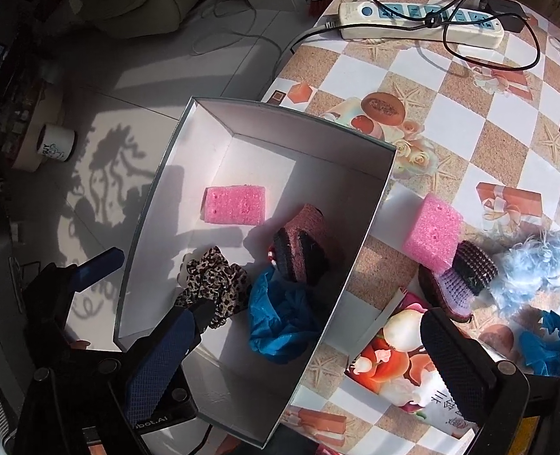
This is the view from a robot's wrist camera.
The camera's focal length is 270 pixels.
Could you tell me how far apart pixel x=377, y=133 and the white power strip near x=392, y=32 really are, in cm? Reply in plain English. It's about 14.7cm.
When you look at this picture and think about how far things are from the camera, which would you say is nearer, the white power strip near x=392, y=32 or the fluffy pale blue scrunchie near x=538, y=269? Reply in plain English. Should be the fluffy pale blue scrunchie.
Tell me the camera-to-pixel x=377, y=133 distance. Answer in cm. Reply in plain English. Depth: 27.8cm.
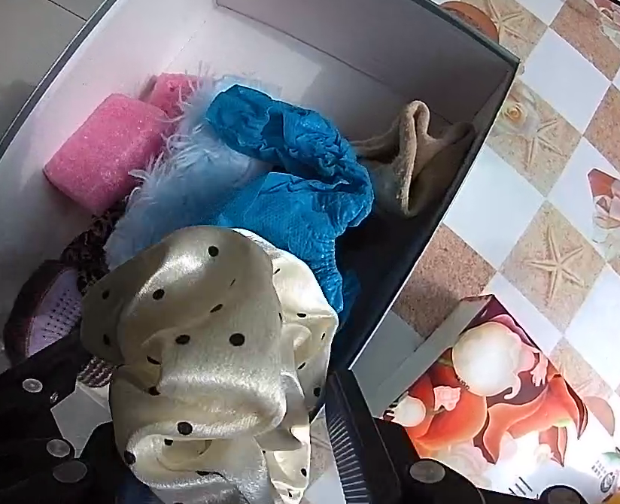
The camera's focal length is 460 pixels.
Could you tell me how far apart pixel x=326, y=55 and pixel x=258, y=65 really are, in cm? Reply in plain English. It's about 4.7cm.
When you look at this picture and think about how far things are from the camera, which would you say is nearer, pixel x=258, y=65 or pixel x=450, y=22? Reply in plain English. Should be pixel x=450, y=22.
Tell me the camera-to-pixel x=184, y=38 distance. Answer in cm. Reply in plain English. Depth: 29.7cm.
